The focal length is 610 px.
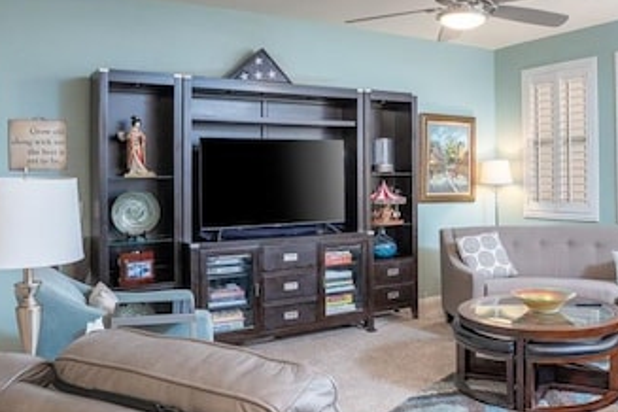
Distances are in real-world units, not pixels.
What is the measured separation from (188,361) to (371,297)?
3.91 metres

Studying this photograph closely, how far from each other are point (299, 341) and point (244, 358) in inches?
145

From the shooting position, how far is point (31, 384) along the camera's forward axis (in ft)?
5.05

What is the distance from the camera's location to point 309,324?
4981mm

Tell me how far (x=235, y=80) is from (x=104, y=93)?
0.94 m

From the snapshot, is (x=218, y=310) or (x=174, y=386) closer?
(x=174, y=386)

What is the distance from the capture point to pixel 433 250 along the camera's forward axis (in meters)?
6.16

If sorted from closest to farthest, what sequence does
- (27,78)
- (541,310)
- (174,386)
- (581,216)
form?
1. (174,386)
2. (541,310)
3. (27,78)
4. (581,216)

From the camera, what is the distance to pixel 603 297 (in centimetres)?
420

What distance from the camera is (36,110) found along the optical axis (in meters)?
4.68

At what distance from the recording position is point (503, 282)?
468cm

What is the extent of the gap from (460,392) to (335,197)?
2268 mm

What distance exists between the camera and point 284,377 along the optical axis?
126 centimetres

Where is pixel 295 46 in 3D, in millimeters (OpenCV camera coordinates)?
(-90, -1417, 5507)

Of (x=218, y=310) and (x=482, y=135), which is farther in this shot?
(x=482, y=135)

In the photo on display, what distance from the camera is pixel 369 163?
5.46m

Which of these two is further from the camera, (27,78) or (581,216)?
(581,216)

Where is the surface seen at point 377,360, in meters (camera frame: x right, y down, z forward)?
(0.50, 1.09, 4.31)

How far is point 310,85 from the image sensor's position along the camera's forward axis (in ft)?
17.1

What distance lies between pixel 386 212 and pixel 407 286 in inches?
28.2

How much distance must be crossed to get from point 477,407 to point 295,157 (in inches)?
103

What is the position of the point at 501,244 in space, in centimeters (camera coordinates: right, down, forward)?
(171, 34, 521)

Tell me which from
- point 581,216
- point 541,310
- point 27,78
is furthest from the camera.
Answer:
point 581,216
